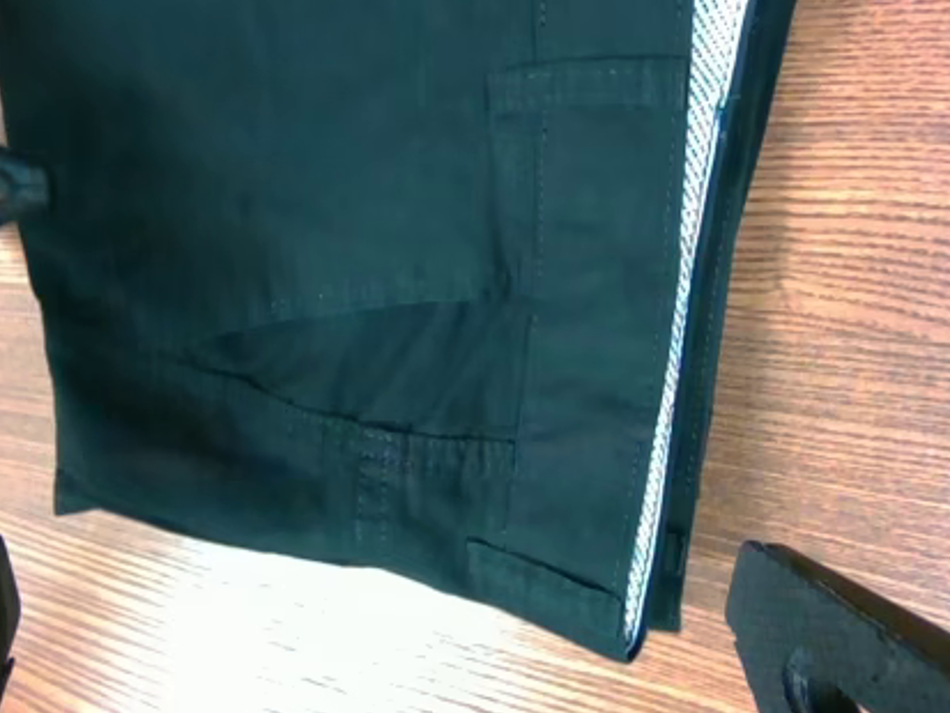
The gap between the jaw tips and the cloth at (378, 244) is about 160 mm.
